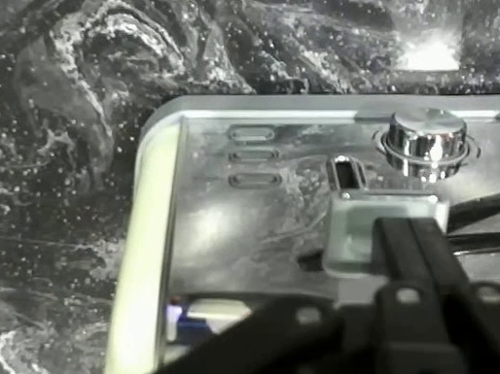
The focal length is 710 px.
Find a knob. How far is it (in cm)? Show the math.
Location: (426, 133)
Edges: (380, 143), (467, 143)
Apparent size = 467 - 380 = 87 px
Physical size: about 3.1 cm
Depth = focal length * physical size / apparent size = 710 * 3.1 / 87 = 25.3 cm
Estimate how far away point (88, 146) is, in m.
0.315
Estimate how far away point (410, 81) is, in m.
0.312
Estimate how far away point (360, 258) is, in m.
0.182
